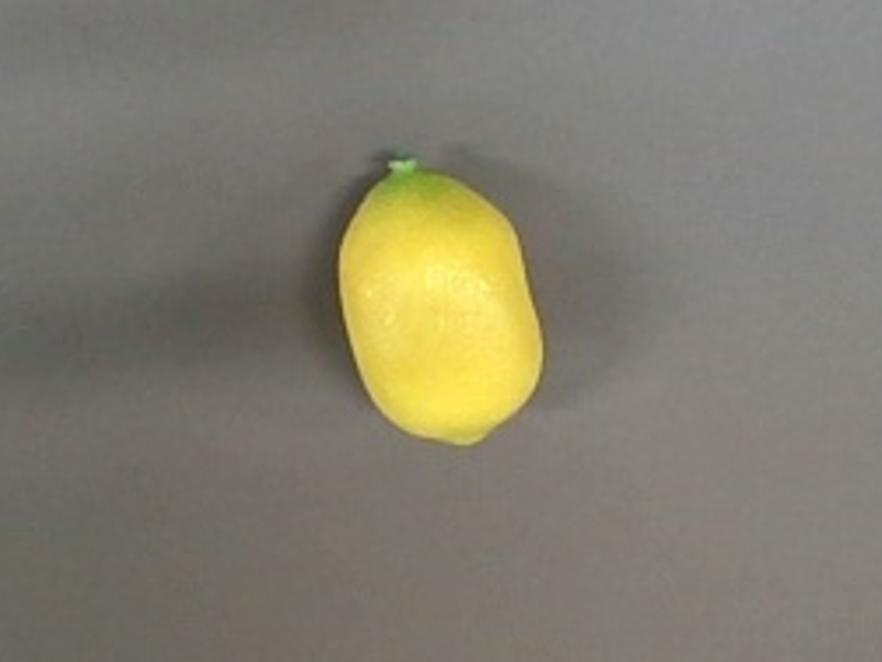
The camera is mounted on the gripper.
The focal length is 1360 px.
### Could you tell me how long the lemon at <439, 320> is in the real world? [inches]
Approx. 3.6 inches.

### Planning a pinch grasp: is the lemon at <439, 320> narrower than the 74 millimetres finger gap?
Yes.

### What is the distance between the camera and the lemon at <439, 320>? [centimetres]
Approx. 40.5 centimetres.

